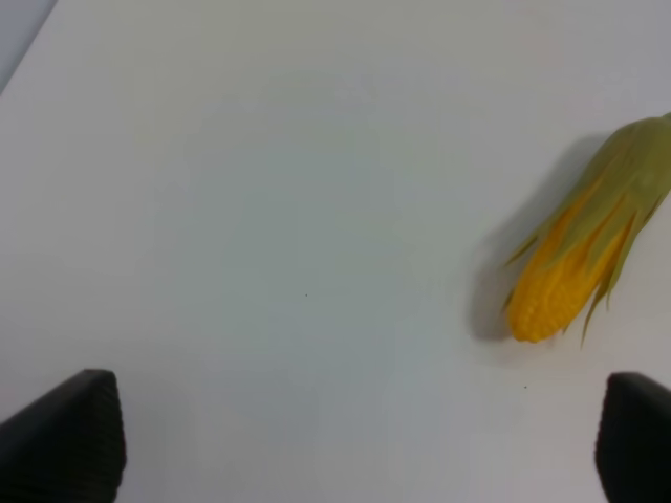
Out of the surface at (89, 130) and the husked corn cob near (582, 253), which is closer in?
The husked corn cob near (582, 253)

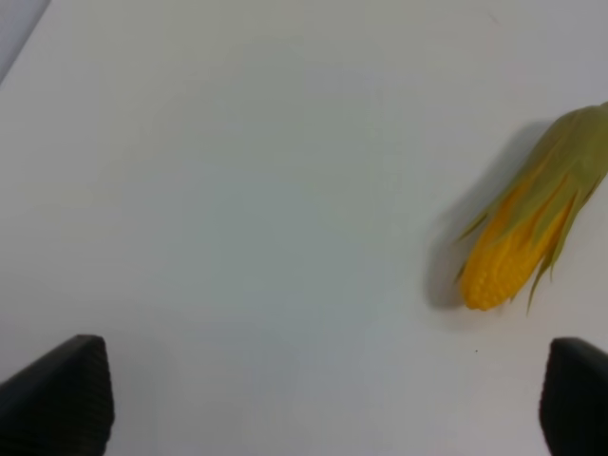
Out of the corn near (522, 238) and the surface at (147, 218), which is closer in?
The corn near (522, 238)

